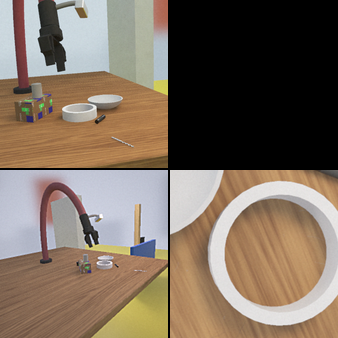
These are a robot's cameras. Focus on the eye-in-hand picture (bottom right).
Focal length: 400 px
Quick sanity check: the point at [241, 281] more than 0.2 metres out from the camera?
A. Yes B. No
A
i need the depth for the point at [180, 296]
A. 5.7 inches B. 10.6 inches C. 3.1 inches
B
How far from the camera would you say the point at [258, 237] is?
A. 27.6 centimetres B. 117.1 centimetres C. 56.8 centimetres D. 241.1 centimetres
A
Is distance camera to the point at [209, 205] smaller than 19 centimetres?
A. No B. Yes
A
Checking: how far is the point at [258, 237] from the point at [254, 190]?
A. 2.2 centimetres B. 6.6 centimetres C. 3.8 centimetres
C
